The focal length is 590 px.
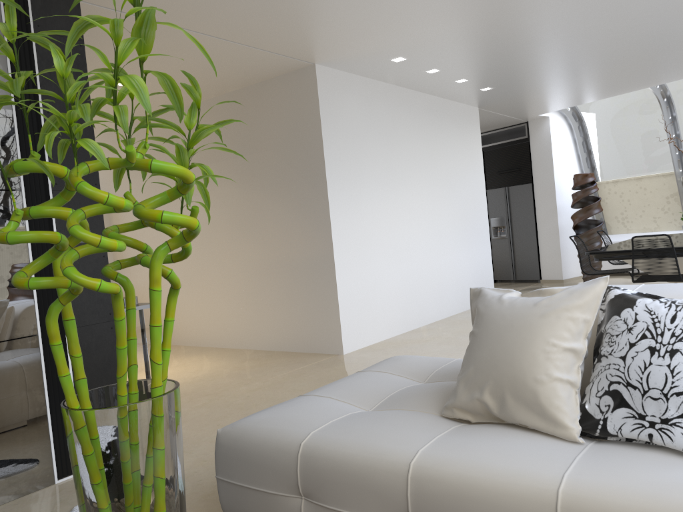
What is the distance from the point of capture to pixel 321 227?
595 cm

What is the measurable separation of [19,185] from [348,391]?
205 cm

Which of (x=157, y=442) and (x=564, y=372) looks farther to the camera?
(x=564, y=372)

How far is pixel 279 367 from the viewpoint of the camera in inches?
222

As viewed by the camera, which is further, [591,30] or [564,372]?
[591,30]

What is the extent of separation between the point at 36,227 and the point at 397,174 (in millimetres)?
4448

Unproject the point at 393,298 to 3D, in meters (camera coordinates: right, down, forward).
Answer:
(0.59, 0.48, 6.70)

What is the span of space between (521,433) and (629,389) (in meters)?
0.37

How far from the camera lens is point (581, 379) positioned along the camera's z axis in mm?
1974

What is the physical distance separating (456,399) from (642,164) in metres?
9.63

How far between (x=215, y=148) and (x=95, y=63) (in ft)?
15.1

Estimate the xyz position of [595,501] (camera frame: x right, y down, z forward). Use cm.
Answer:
(65, 63, 152)

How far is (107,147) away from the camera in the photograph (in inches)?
48.1

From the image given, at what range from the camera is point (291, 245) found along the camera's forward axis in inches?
245

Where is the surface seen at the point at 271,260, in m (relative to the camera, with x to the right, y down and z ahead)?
(-0.76, 0.05, 6.41)

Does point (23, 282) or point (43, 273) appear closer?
point (23, 282)

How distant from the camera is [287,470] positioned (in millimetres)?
2139

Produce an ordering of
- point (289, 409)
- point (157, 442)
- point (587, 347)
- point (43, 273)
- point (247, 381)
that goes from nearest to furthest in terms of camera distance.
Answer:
point (157, 442)
point (587, 347)
point (289, 409)
point (43, 273)
point (247, 381)

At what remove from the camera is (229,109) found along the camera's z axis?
6607 mm

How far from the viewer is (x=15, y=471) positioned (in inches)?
119

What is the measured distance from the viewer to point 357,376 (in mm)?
2921

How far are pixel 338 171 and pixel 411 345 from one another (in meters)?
1.93

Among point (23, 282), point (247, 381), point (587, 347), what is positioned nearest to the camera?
point (23, 282)
